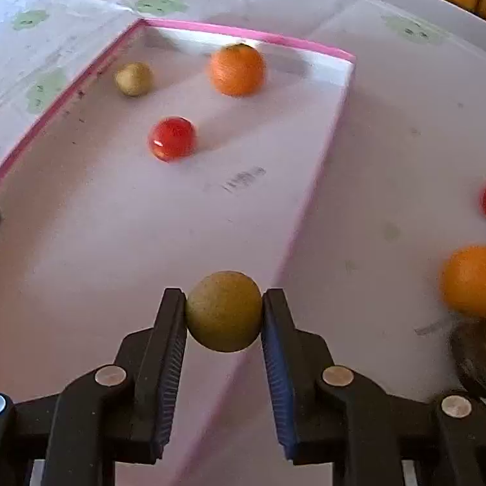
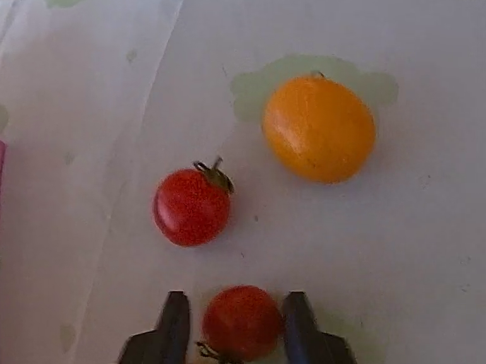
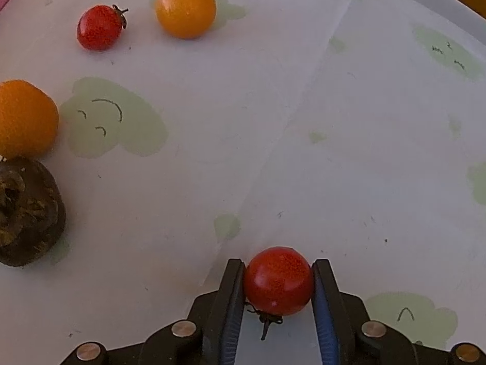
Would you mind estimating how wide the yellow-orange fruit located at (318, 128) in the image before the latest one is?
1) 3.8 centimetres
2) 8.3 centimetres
1) 3.8 centimetres

